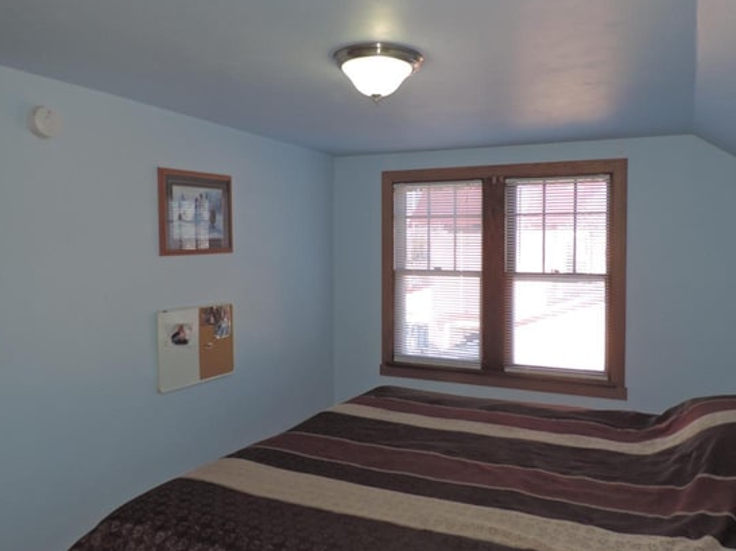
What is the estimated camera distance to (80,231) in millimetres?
2890

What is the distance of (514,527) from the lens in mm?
1816

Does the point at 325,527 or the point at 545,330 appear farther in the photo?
the point at 545,330

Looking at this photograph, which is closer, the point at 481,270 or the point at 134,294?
the point at 134,294

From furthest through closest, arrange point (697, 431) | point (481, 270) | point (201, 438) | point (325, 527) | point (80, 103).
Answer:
1. point (481, 270)
2. point (201, 438)
3. point (80, 103)
4. point (697, 431)
5. point (325, 527)

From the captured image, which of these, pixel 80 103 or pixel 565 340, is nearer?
pixel 80 103

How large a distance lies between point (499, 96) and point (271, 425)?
2.78 m

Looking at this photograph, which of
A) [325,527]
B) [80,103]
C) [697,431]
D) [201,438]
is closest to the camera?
[325,527]

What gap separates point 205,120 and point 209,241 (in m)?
0.73

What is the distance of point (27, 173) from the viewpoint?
265 centimetres

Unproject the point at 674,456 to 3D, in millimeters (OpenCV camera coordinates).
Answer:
(1213, 714, 2289)

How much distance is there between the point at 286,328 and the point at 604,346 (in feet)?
7.49

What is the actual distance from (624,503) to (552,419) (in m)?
0.91

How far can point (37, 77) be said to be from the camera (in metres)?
2.67

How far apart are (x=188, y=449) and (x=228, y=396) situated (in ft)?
1.38

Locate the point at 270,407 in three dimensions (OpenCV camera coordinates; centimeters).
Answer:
(-70, 94, 425)

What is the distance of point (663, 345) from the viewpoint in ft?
12.6

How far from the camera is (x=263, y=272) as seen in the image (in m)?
4.14

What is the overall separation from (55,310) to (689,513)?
2708 millimetres

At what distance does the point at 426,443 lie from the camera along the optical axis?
2.59 meters

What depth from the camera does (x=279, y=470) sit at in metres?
2.29

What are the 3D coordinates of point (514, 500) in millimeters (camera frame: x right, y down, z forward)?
(502, 772, 2009)

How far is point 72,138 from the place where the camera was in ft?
9.31
